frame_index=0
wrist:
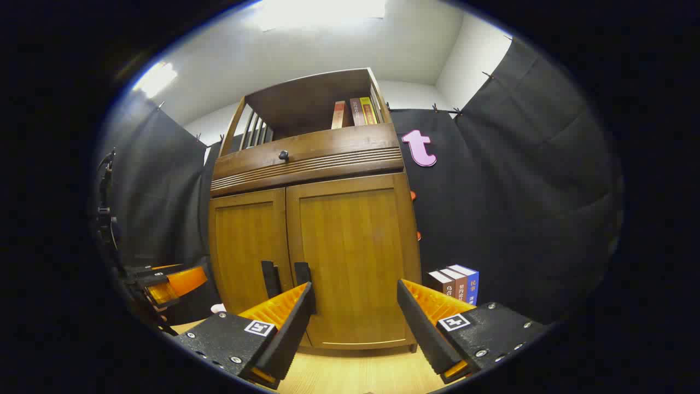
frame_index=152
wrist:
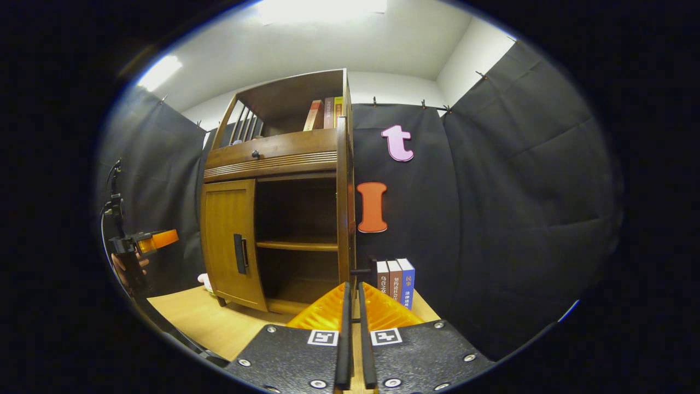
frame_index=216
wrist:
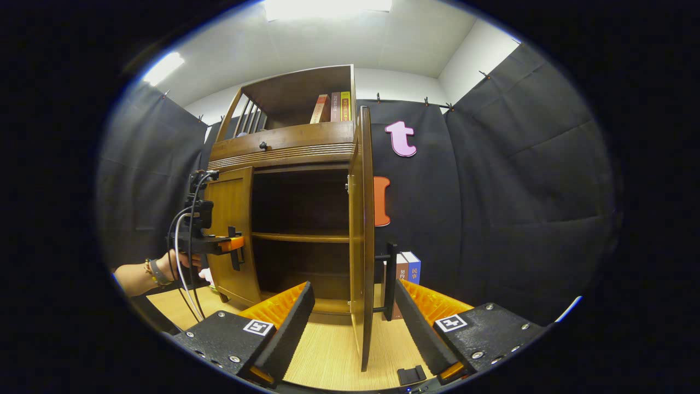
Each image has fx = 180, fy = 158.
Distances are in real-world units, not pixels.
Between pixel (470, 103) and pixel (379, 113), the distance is 68.3 cm.
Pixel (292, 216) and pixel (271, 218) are 12.1 cm apart.
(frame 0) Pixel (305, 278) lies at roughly 33.5 cm from the camera.
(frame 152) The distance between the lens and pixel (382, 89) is 168.9 cm.
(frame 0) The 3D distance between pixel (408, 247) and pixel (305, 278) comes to 23.4 cm.
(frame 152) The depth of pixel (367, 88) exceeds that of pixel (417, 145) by 68.8 cm.
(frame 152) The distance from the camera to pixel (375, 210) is 100.3 cm.
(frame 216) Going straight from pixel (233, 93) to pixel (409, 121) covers 230.4 cm.
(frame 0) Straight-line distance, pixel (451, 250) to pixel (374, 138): 80.5 cm.
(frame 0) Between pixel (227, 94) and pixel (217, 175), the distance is 224.7 cm.
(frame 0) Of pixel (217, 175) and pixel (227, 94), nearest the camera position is pixel (217, 175).
